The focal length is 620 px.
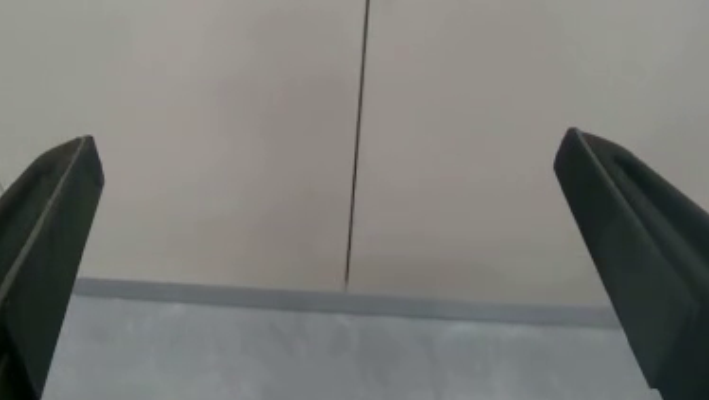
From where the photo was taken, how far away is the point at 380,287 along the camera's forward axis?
28.19 inches

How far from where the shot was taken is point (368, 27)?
1.588 ft

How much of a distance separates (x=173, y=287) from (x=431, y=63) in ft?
1.565

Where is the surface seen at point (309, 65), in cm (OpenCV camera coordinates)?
(-3.8, -11.2, 50.8)

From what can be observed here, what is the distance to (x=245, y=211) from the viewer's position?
2.069 feet

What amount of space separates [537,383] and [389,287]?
0.755 ft

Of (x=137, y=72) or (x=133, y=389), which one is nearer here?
(x=137, y=72)

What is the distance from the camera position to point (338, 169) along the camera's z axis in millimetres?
591

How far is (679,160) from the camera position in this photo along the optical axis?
0.589 m

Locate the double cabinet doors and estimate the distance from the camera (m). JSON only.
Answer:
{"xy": [364, 42], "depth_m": 0.497}

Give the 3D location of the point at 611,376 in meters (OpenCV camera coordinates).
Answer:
(0.313, 0.216, 0.801)

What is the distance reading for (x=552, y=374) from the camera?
0.794m

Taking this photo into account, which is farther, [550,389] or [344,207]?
[550,389]

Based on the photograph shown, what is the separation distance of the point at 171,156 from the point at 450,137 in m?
0.260

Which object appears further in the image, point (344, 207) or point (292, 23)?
point (344, 207)

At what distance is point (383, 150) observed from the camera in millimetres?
575

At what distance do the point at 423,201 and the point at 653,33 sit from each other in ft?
0.796

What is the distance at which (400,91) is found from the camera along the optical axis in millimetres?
529
